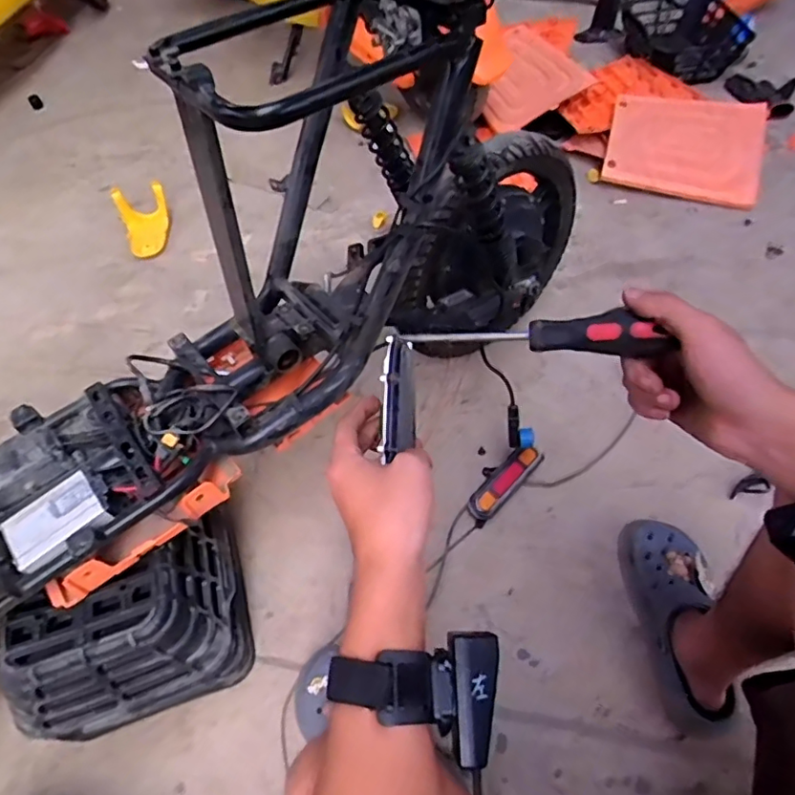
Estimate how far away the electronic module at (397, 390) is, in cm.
42.8
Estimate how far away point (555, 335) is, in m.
0.40
